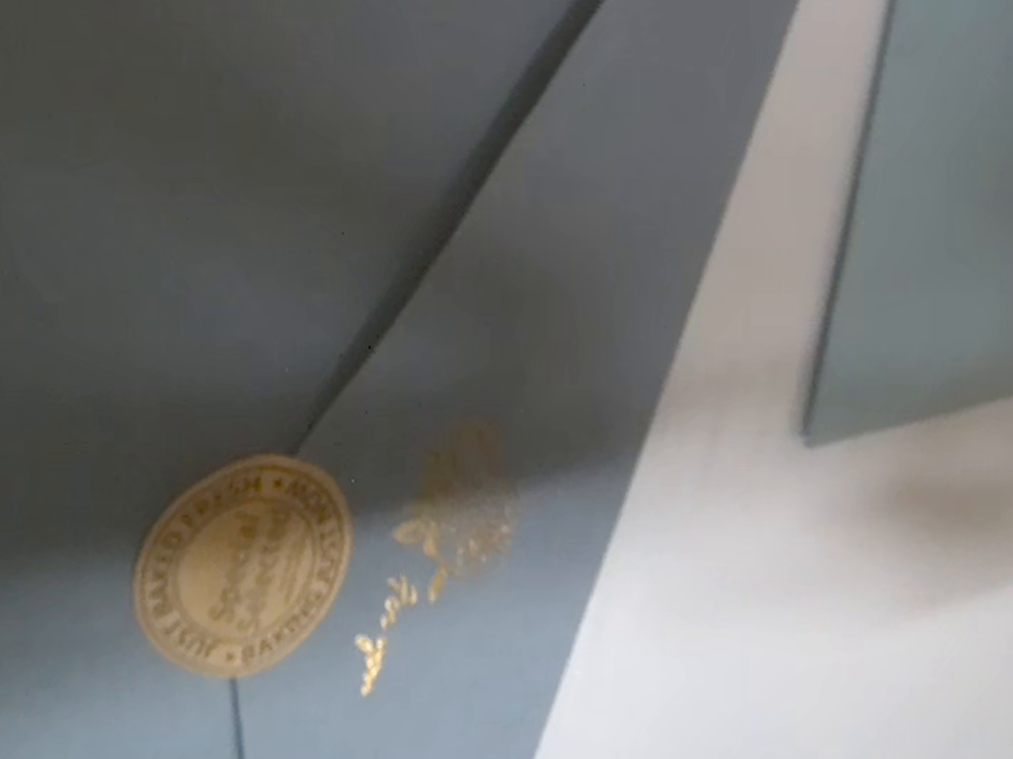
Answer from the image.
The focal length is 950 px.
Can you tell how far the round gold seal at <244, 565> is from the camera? 0.105 metres
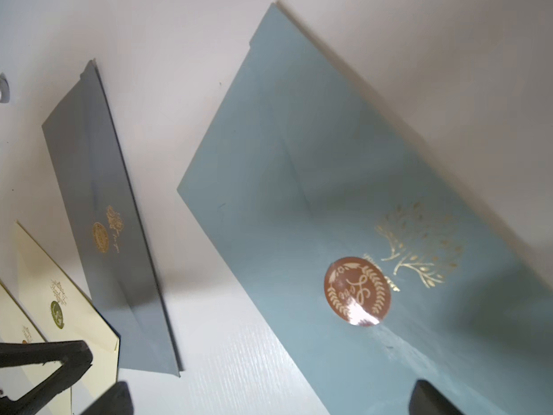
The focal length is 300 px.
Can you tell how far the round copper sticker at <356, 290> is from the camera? 0.136 metres
